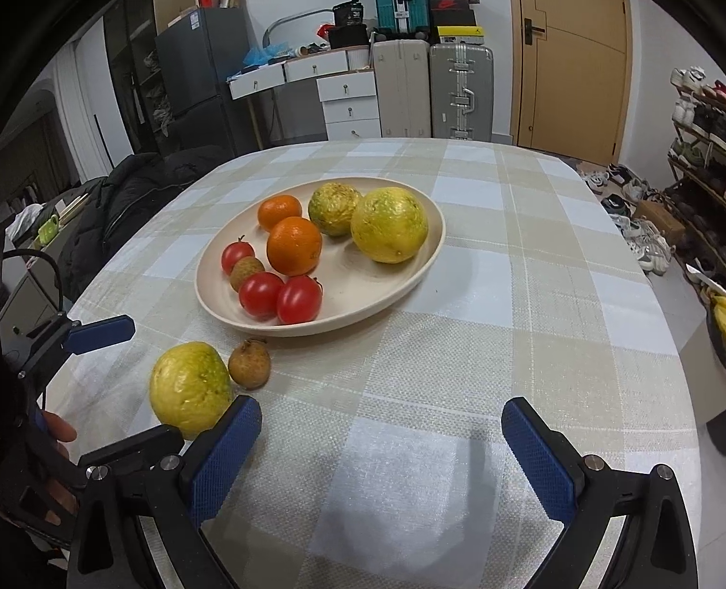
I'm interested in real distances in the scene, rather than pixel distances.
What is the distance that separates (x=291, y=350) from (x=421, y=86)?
174.5 centimetres

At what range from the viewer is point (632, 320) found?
0.149m

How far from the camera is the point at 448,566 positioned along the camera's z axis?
7.9cm

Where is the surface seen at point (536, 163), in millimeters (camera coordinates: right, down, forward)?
(264, -212, 366)

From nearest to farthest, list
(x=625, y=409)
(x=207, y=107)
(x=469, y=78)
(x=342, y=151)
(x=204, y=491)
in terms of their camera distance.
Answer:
1. (x=204, y=491)
2. (x=625, y=409)
3. (x=342, y=151)
4. (x=469, y=78)
5. (x=207, y=107)

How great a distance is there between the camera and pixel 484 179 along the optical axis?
1.057ft

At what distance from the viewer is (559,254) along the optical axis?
20.9 centimetres

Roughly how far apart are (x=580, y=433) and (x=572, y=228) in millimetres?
212

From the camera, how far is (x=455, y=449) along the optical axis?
119mm

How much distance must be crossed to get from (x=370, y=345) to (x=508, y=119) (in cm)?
225.9

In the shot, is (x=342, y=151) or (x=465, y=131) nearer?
(x=342, y=151)

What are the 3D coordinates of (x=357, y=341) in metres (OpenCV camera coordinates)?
(-0.003, 0.028, 0.174)

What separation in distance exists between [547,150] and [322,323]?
8.025ft

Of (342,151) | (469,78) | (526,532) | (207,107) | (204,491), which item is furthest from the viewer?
(207,107)

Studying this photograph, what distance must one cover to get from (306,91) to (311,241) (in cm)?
215.5

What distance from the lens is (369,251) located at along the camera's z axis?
0.195 metres

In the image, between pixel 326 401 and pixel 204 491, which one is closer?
pixel 204 491

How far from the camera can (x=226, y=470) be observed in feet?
0.245

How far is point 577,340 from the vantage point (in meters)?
0.149

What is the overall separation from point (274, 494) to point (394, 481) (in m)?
0.060

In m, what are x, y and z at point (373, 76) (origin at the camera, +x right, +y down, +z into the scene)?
(0.040, -1.294, 1.374)

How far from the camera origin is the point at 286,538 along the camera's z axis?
9.6cm

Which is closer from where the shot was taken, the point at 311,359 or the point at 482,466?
the point at 482,466
